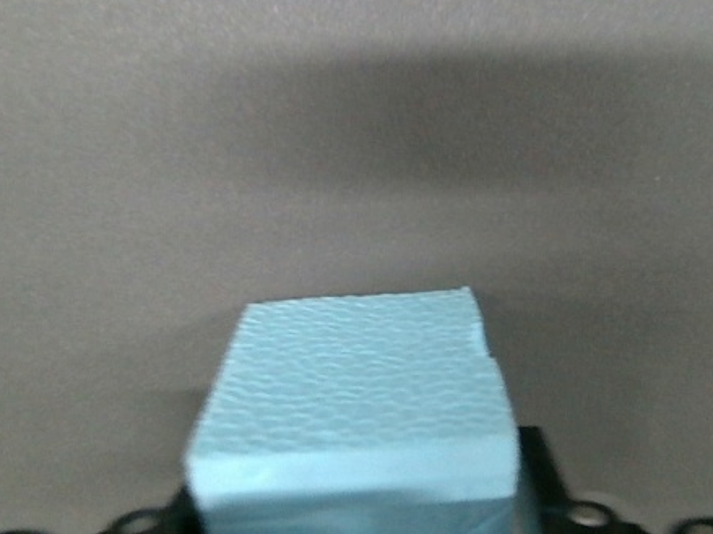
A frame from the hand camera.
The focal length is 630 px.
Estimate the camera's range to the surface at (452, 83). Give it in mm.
139 mm

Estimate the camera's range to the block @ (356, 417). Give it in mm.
111 mm

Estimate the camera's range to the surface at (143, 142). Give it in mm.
148 mm

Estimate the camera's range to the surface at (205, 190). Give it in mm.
152 mm

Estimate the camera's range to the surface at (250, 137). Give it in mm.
146 mm

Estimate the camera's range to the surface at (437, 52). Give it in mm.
137 mm

